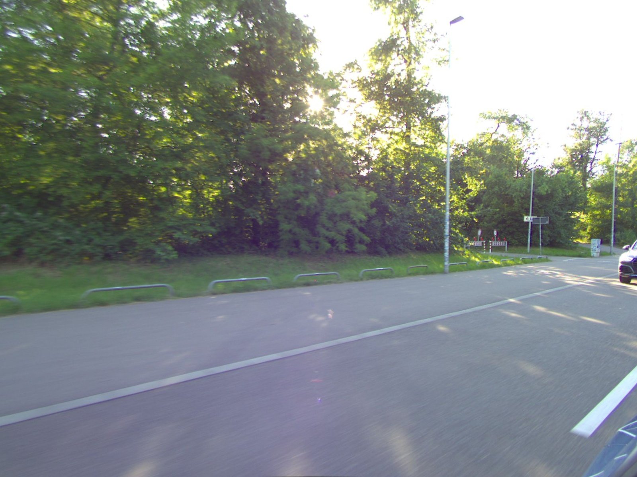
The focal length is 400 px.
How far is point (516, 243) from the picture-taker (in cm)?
3766

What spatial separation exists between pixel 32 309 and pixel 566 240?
44.0m

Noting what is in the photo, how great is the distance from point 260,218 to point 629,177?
60191mm

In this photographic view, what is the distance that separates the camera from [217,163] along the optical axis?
16.5m

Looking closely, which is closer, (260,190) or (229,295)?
(229,295)

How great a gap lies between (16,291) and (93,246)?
11.5 ft

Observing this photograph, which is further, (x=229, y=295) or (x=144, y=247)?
(x=144, y=247)

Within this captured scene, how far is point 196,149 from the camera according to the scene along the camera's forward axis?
15628mm

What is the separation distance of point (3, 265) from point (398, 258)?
15.8 m

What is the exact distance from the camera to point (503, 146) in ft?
129

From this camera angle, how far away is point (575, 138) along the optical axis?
70.7m

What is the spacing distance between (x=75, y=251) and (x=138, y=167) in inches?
122

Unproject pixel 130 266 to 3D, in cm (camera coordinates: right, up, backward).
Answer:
(-604, -87, -1264)

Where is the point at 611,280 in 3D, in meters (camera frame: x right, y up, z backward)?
(9.90, -1.38, -13.52)

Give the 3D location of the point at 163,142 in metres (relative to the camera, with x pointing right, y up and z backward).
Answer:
(-5.89, 3.49, -14.84)

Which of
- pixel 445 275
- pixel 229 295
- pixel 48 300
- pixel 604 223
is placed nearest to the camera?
pixel 48 300

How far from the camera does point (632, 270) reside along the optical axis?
43.4 feet

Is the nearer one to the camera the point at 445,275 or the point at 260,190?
the point at 445,275

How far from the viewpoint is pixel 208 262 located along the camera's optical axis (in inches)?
562

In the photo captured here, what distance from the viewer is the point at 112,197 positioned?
1503cm

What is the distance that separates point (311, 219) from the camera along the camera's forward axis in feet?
58.7

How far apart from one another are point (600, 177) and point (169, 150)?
207 feet

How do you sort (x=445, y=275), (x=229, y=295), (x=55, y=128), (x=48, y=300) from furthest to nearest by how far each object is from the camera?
(x=445, y=275) → (x=55, y=128) → (x=229, y=295) → (x=48, y=300)
